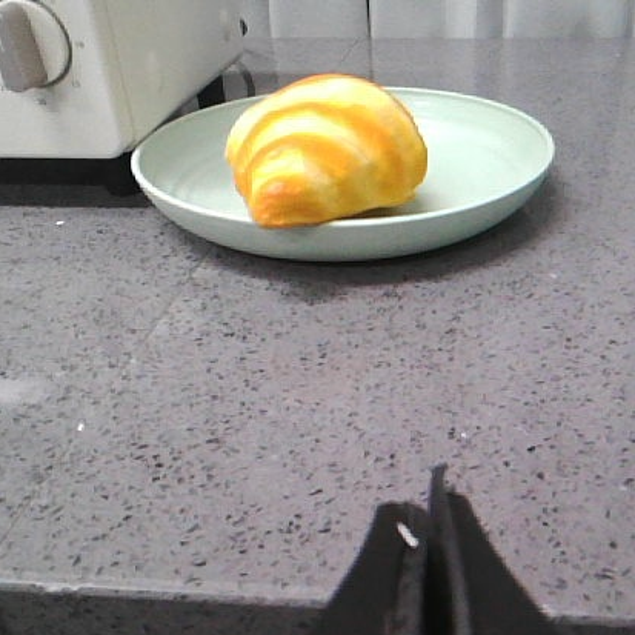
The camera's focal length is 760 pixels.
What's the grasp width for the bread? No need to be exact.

3 in

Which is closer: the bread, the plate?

the bread

